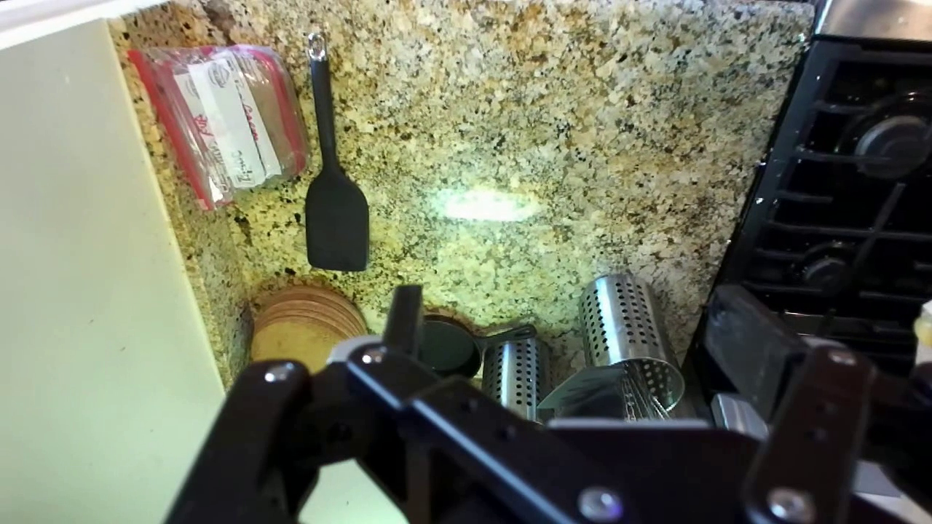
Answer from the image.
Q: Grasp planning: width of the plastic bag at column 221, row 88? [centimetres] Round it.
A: 16 cm
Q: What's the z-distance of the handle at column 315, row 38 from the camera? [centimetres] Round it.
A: 64 cm
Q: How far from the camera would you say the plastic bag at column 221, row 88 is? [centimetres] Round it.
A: 62 cm
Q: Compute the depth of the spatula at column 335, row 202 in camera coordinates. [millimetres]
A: 768 mm
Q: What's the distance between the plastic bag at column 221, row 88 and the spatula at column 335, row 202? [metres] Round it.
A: 0.21 m
